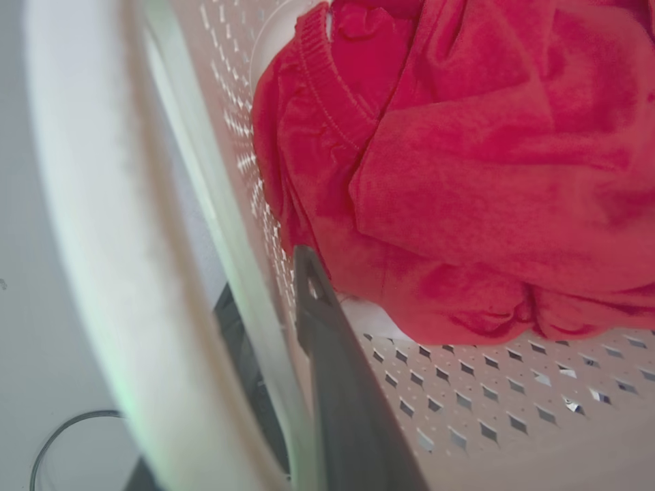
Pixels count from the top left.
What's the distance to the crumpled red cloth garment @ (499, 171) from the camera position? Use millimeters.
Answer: 153 millimeters
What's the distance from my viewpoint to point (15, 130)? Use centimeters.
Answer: 18.4 centimeters
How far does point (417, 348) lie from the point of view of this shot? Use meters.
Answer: 0.193 meters
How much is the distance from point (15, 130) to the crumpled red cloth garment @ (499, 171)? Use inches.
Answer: 10.9 inches
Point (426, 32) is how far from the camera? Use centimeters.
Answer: 16.9 centimeters
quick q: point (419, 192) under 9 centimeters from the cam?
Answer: no
